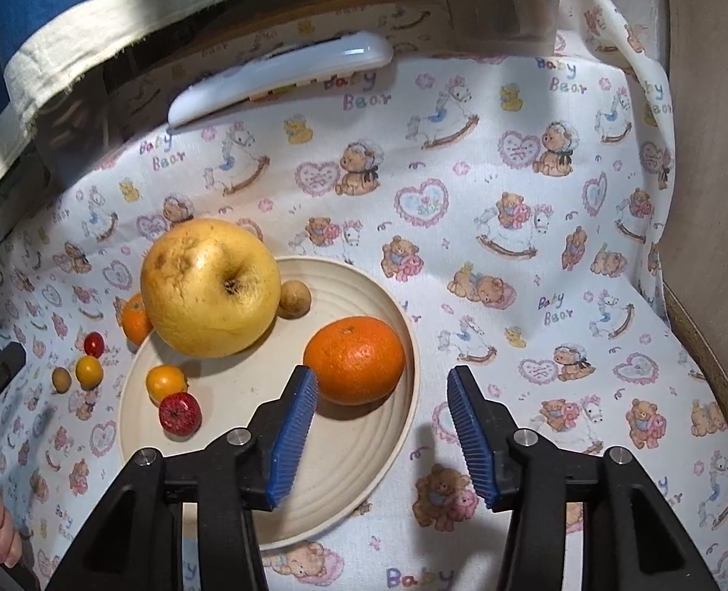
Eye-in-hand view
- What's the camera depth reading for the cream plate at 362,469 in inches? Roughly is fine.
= 6
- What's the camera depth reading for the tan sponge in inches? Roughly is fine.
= Not in view
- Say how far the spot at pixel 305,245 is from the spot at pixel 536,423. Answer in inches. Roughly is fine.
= 7
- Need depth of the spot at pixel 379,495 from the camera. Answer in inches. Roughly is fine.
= 5
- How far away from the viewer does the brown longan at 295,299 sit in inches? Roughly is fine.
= 8
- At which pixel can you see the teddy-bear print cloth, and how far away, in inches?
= 489,192, 8 inches
